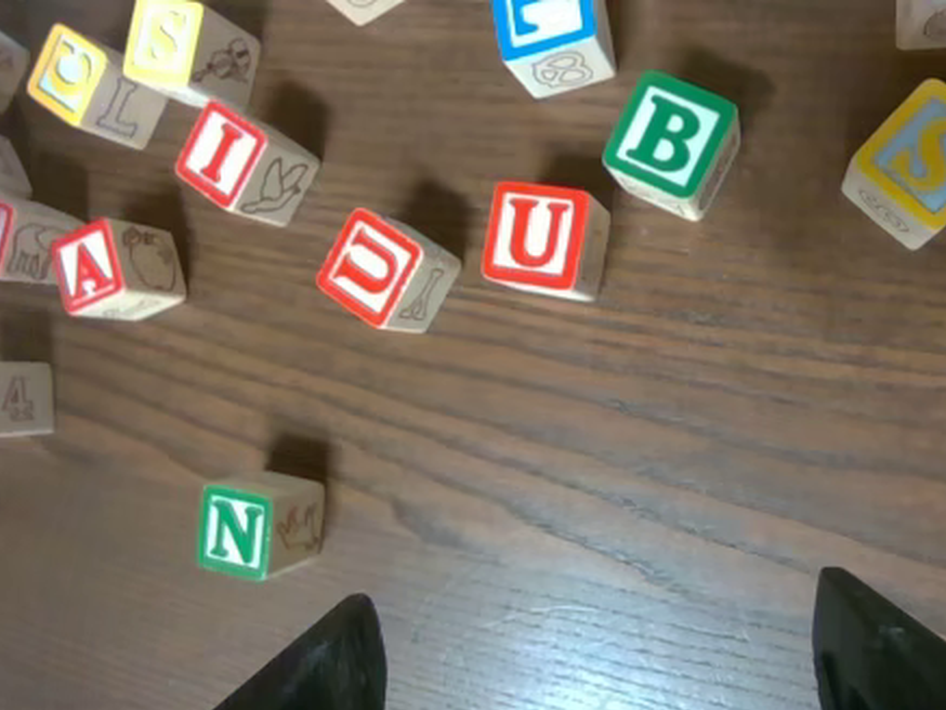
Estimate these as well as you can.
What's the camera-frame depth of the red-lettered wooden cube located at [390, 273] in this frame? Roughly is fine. Measured from the camera, the red-lettered wooden cube located at [390, 273] is 22 centimetres away.
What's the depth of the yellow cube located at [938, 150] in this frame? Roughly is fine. Measured from the camera, the yellow cube located at [938, 150] is 18 centimetres away.
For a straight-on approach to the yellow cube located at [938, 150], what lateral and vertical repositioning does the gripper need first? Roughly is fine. For the TCP to aim directly at the yellow cube located at [938, 150], the required in-plane correction is 9 centimetres to the right and 5 centimetres up.
